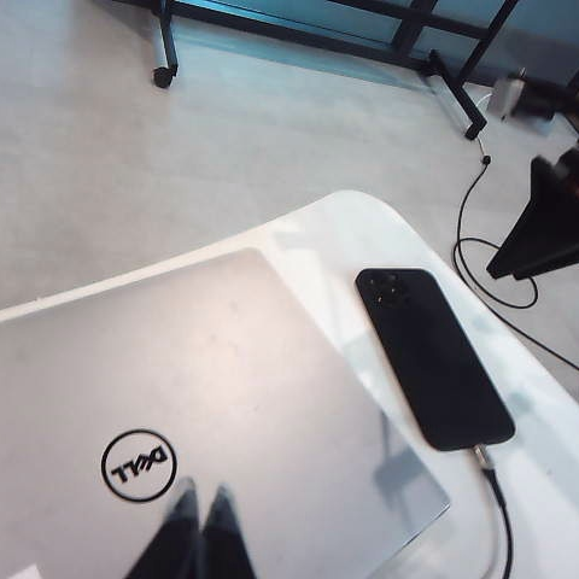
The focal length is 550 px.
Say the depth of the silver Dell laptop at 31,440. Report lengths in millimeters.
Maybe 288 millimeters.
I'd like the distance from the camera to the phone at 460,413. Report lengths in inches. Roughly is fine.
Roughly 16 inches.
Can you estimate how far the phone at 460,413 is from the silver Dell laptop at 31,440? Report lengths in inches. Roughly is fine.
About 12 inches.
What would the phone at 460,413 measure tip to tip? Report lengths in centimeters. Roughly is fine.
16 centimeters or so.
